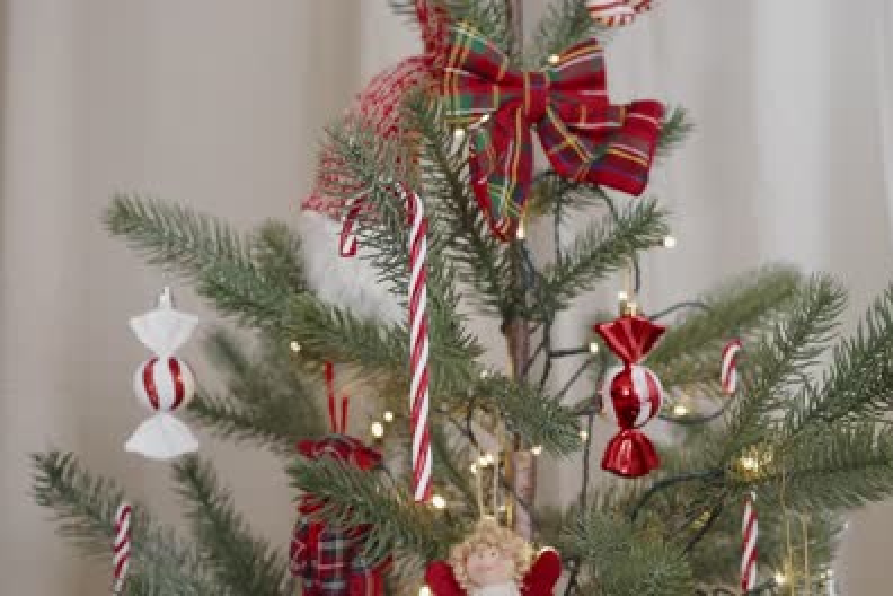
Wider than 2 inches? I mean the white peppermint candy ornament at (163, 382).
A. Yes
B. No
Answer:
B. No
Wider than 0.5 inches? I mean the red wrapped candy ornament at (630, 393).
A. Yes
B. No
Answer:
A. Yes
Wider than 10 inches? I mean the plaid fabric ornament at (553, 118).
A. Yes
B. No
Answer:
B. No
Compute the real length of the white peppermint candy ornament at (163, 382). Round it.
Answer:
4 inches
